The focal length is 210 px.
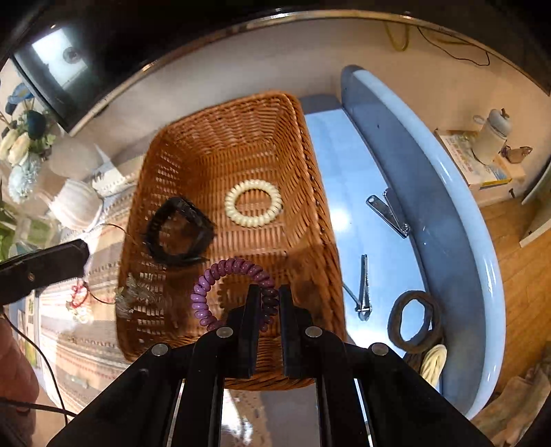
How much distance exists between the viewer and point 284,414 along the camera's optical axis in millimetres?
140

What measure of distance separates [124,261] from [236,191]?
13.2cm

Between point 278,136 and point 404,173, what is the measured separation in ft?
0.500

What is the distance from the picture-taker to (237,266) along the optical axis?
132mm

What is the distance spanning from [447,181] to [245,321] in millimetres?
158

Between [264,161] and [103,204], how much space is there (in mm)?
347

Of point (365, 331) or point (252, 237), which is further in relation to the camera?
point (252, 237)

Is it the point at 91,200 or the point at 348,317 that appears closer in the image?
the point at 348,317

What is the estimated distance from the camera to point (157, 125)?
297 millimetres

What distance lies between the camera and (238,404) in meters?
0.153

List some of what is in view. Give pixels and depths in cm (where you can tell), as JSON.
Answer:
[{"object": "blue tray", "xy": [379, 172], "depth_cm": 21.1}, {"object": "purple spiral hair tie", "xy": [220, 279]}, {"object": "white vase", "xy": [78, 203]}, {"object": "brown wicker basket", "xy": [241, 138], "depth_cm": 25.7}, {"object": "black bracelet", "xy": [177, 232]}, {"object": "cream spiral ring", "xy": [253, 203]}]

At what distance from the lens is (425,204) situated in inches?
5.65

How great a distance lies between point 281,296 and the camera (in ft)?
0.362

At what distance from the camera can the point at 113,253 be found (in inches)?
10.56

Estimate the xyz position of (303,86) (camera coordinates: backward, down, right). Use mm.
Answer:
(-275, -237, 52)

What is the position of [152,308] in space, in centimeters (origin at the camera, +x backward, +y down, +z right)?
(-17.6, 7.2, -11.6)

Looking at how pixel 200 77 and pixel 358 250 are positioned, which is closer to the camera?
pixel 358 250

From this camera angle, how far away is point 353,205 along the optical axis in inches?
8.03
